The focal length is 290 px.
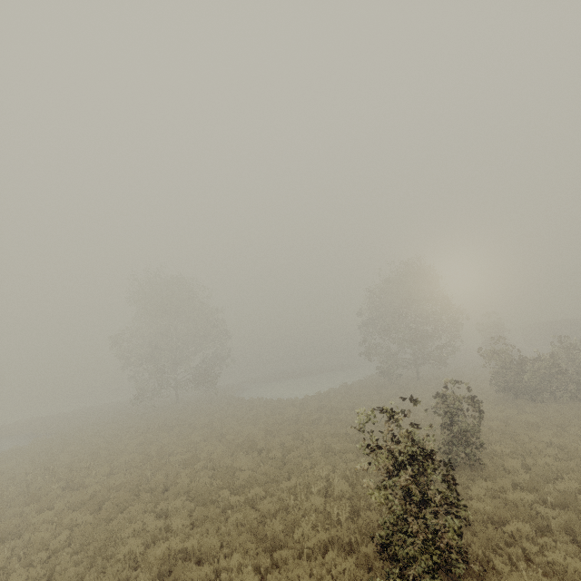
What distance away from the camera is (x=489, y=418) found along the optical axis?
17281 millimetres

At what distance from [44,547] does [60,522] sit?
0.94m

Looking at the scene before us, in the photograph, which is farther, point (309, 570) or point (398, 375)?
point (398, 375)

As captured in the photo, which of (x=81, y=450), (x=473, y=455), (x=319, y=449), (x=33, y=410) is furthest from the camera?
(x=33, y=410)

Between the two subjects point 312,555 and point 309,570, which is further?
point 312,555

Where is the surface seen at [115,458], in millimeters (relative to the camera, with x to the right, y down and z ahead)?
(-10687, 10299, 17766)

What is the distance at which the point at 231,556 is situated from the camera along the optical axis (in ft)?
27.7

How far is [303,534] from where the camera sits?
901cm

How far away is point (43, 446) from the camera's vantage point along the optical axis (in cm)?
2288

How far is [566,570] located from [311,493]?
6992 mm

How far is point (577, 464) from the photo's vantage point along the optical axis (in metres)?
11.1

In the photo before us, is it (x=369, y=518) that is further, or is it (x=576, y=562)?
(x=369, y=518)

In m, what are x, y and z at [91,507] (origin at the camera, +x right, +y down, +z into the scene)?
(-7.96, 8.68, 11.60)

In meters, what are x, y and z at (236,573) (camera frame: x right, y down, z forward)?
(-1.37, 7.18, 7.38)

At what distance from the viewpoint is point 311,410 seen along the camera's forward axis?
24891 mm

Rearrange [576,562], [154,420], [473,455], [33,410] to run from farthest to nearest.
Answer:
[33,410] > [154,420] > [473,455] > [576,562]

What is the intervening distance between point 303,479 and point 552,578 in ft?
24.9

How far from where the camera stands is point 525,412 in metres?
18.1

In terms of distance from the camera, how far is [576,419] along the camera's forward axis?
15539 mm

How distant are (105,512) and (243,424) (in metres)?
13.2
